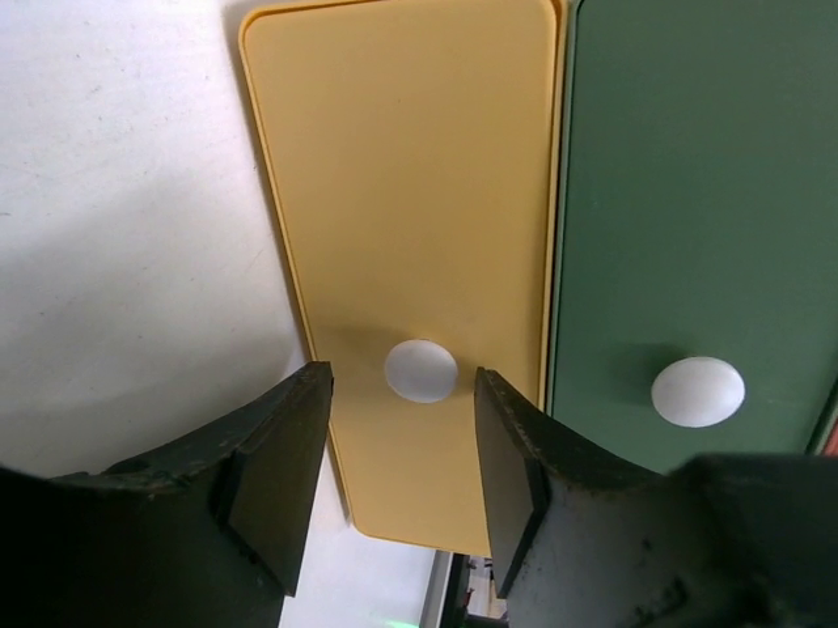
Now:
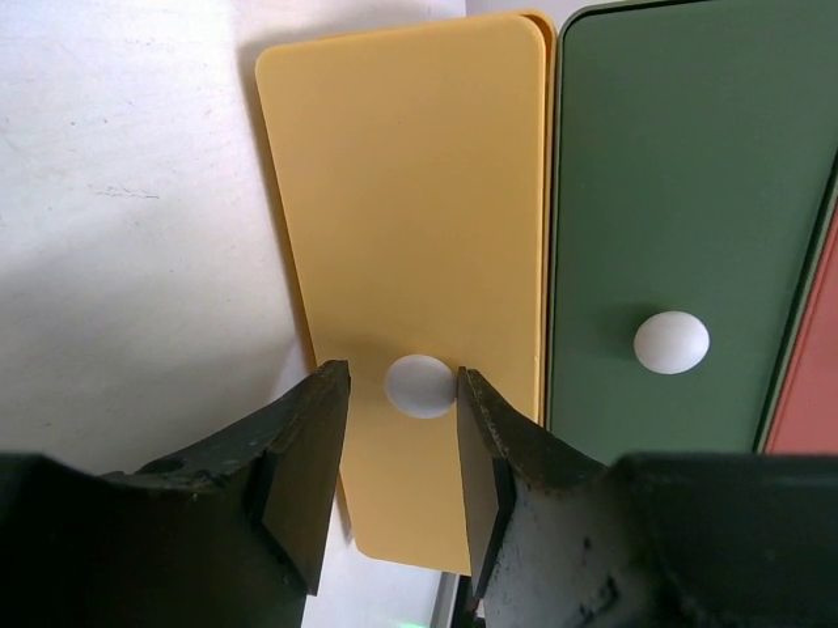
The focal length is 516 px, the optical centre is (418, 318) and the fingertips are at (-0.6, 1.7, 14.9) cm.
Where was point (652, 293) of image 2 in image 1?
[677, 333]
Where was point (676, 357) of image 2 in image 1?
[703, 410]
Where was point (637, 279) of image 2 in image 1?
[659, 316]
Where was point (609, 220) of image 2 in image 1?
[629, 244]
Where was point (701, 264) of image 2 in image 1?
[740, 301]
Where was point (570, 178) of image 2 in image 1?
[582, 191]
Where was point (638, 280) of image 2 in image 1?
[660, 319]
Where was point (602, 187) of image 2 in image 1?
[623, 203]
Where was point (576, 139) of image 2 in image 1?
[592, 140]
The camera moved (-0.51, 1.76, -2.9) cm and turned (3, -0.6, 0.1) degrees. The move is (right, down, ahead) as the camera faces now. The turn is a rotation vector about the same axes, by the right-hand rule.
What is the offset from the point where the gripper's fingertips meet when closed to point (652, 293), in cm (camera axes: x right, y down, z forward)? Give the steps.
In image 1: (677, 333)
Lens distortion: small
With the camera's turn undone = (677, 333) rotated by (-3, 0.6, -0.1) degrees = (685, 360)
Parallax in y = 360 − 293 = 67 px
Pixels from centre = 360 − 318 = 42 px
Depth = (focal length × move down − pixels from centre × move ahead) ÷ parallax = (516 × 1.76 − 42 × (-2.9)) ÷ 67 = (908.16 − (-121.8)) ÷ 67 = 1029.96 ÷ 67 = 15.4 cm
Right of the camera = (x − centre x) × depth ÷ focal length = (652 − 418) × 15.4 ÷ 516 = 7.0 cm
Down from the camera = (y − centre y) × depth ÷ focal length = (293 − 318) × 15.4 ÷ 516 = -0.7 cm
From the fingertips = (right, down, depth) − fingertips = (7.0, -0.7, 15.4) − (-0.6, 1.7, 14.9) = (7.6, -2.4, 0.5) cm
Between the fingers? no
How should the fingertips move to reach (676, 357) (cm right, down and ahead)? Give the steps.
In image 1: (703, 410)
Lens distortion: small
With the camera's turn undone = (703, 410) rotated by (-3, 0.6, -0.1) degrees = (713, 438)
Parallax in y = 438 − 357 = 81 px
Pixels from centre = 438 − 318 = 120 px
Depth = (focal length × move down − pixels from centre × move ahead) ÷ parallax = (516 × 1.76 − 120 × (-2.9)) ÷ 81 = (908.16 − (-348)) ÷ 81 = 1256.16 ÷ 81 = 15.5 cm
Right of the camera = (x − centre x) × depth ÷ focal length = (676 − 418) × 15.5 ÷ 516 = 7.8 cm
Down from the camera = (y − centre y) × depth ÷ focal length = (357 − 318) × 15.5 ÷ 516 = 1.2 cm
From the fingertips = (right, down, depth) − fingertips = (7.8, 1.2, 15.5) − (-0.6, 1.7, 14.9) = (8.4, -0.5, 0.6) cm
Between the fingers? no
